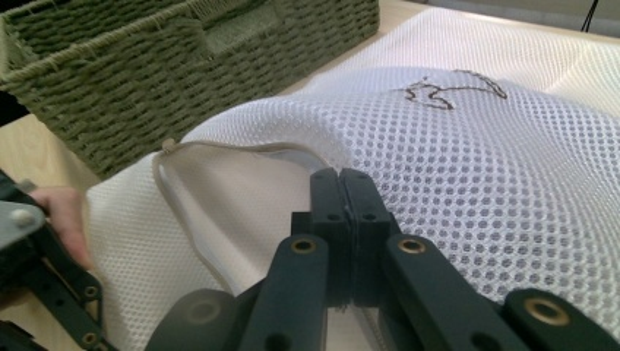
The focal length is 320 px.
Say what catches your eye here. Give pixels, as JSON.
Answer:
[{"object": "bag", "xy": [511, 160]}]

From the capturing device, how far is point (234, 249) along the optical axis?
0.741ft

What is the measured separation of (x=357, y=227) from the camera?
7.9cm

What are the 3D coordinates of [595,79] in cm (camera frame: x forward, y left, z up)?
(26.8, -24.3, 8.1)

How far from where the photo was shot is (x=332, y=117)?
0.16 meters

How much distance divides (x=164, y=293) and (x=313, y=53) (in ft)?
0.95

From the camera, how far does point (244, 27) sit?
319mm

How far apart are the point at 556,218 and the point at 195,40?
11.60 inches

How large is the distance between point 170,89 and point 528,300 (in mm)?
310

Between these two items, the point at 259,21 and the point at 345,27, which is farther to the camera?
the point at 345,27

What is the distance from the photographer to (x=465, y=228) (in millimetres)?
115

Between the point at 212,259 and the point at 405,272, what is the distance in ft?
0.61

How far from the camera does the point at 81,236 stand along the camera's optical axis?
0.18 metres

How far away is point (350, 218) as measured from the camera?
0.08m

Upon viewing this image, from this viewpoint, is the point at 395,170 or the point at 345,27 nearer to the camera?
the point at 395,170

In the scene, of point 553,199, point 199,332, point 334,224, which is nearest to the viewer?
point 199,332

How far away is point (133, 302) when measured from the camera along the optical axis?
0.21 meters

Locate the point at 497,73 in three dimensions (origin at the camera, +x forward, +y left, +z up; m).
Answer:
(0.301, -0.180, 0.097)
